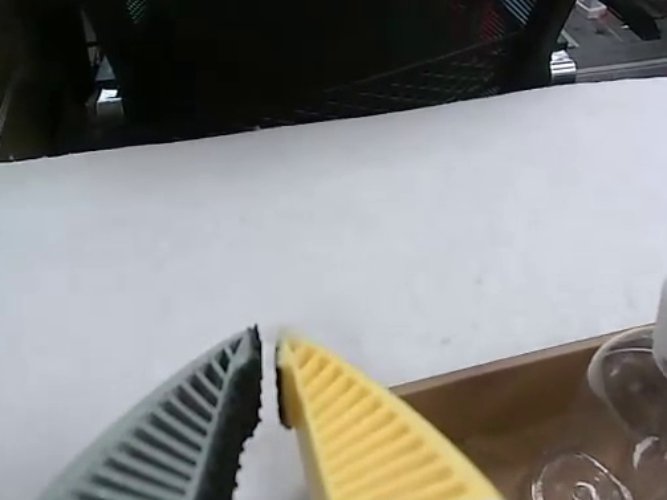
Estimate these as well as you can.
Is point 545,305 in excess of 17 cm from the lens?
Yep.
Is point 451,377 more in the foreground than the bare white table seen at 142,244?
Yep.
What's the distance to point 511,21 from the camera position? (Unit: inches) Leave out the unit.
25.4
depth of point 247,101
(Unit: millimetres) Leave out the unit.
663
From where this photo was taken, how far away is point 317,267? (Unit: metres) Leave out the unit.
0.344
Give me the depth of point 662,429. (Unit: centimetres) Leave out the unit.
17.5
